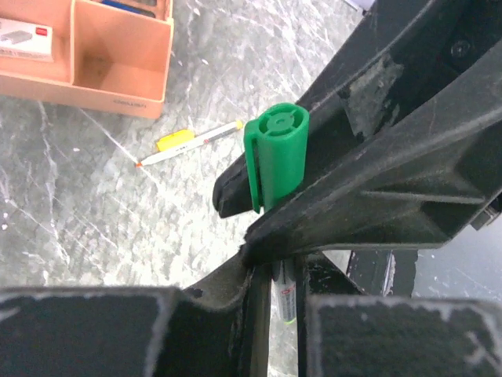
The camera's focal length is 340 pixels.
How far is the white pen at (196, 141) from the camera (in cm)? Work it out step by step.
Actual size: about 13.6 cm
Edge pixels: (136, 166), (242, 123)
Size in the image = sqrt((242 - 136)^2 + (166 - 123)^2) = 114 px
Distance = focal length * actual size / size in the image = 340 * 13.6 / 114 = 40.6 cm
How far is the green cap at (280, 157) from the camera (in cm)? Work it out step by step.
Actual size: about 1.4 cm
Edge pixels: (245, 155), (305, 160)
Size in the image = sqrt((305 - 245)^2 + (160 - 155)^2) = 60 px
Distance = focal length * actual size / size in the image = 340 * 1.4 / 60 = 7.9 cm
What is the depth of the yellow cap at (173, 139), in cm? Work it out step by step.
Actual size: about 4.4 cm
Edge pixels: (157, 146), (193, 132)
Size in the image = sqrt((193 - 157)^2 + (146 - 132)^2) = 39 px
Distance = focal length * actual size / size in the image = 340 * 4.4 / 39 = 38.4 cm
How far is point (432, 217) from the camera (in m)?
0.12
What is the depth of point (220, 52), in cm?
45.2
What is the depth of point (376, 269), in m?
0.48
